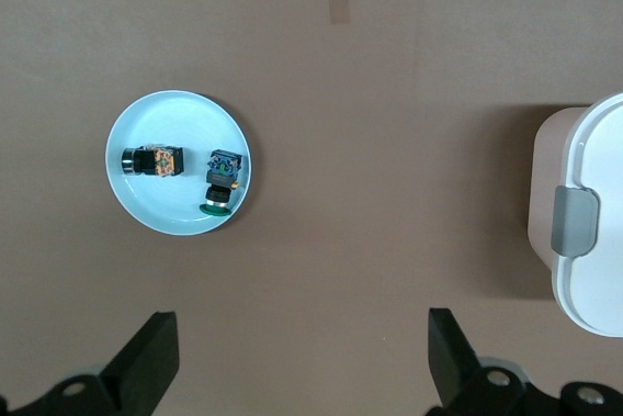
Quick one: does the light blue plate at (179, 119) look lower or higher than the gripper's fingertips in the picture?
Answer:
higher
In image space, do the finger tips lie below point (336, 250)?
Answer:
yes
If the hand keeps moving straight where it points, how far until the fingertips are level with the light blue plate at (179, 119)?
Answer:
approximately 37.8 cm
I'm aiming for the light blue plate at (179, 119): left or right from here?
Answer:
left
